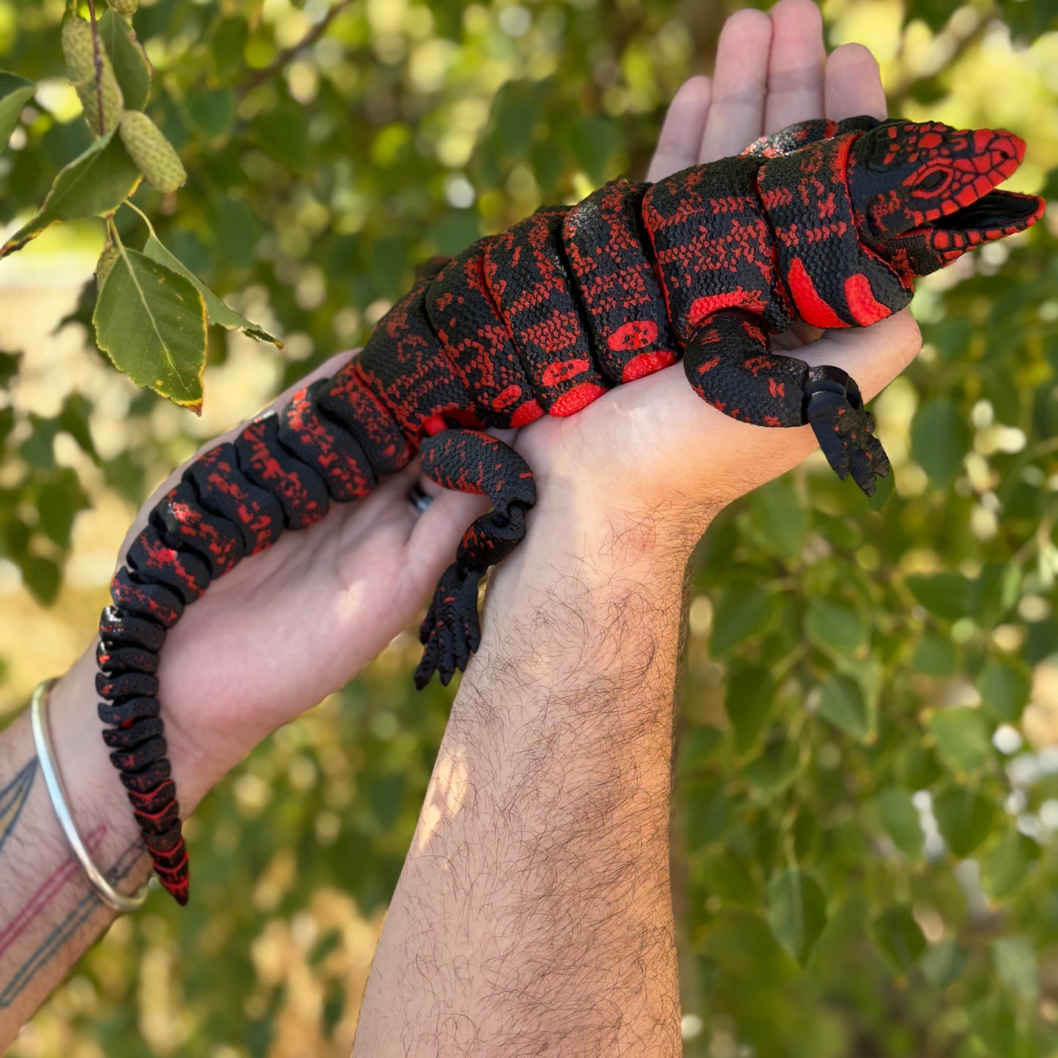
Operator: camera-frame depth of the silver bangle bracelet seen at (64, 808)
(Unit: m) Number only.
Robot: 0.457
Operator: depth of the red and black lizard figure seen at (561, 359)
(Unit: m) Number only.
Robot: 0.425
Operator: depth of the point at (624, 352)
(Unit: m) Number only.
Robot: 0.421
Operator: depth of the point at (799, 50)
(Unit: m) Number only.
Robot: 0.457
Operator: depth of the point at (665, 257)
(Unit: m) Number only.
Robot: 0.415
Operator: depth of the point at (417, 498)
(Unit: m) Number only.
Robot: 0.491
